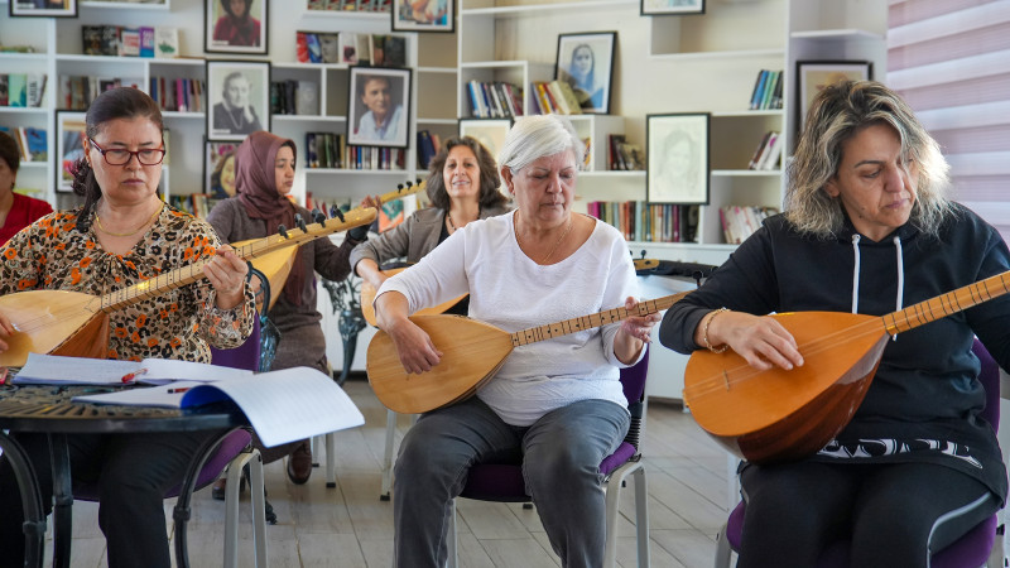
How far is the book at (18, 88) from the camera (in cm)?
582.0
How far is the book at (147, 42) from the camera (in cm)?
583.6
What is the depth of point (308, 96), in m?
6.031
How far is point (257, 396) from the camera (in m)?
1.419
